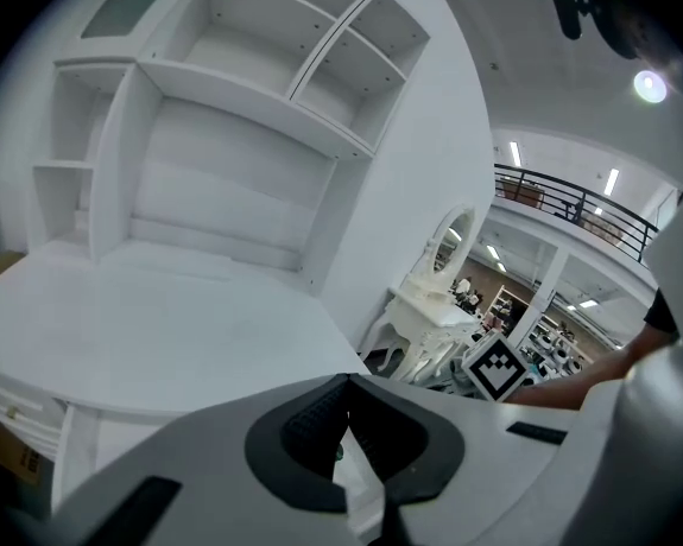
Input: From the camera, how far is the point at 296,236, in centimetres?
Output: 76.0 cm
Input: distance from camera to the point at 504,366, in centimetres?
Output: 14.3 cm
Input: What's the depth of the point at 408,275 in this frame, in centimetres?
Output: 129.7 cm
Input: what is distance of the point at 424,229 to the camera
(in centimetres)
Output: 117.0 cm
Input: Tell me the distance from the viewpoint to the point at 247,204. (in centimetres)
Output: 61.0 cm
